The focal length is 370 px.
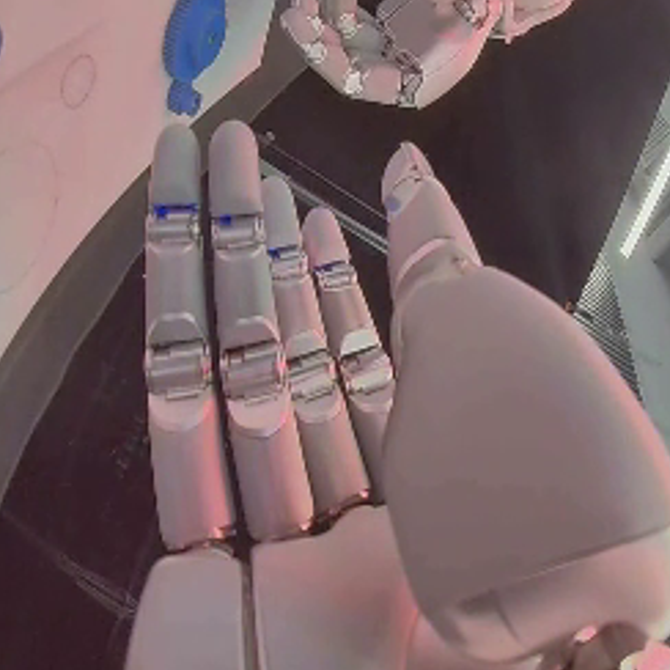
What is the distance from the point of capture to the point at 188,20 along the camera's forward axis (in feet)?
0.672

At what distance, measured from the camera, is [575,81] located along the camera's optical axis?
2.401 feet

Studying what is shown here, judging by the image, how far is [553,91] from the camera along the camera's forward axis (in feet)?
2.501

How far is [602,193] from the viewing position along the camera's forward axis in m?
0.873

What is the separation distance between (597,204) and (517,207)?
0.885 feet

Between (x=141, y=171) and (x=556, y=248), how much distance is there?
1.115m

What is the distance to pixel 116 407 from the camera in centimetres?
79.4

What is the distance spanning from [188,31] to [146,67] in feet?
0.107

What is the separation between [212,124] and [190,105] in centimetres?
10.9

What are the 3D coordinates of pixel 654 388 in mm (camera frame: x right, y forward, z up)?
(1542, 1357, -269)

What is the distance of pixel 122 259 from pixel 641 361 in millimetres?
2030

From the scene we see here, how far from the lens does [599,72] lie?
0.702 metres

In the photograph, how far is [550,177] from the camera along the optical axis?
883 millimetres

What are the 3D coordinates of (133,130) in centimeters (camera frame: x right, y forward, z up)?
(-14.6, 22.8, 10.5)

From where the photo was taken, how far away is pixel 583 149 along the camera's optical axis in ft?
2.694

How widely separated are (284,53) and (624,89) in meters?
0.932

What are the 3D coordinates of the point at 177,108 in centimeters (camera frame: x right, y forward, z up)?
(-12.5, 25.0, 12.8)

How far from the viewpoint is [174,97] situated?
0.245 m
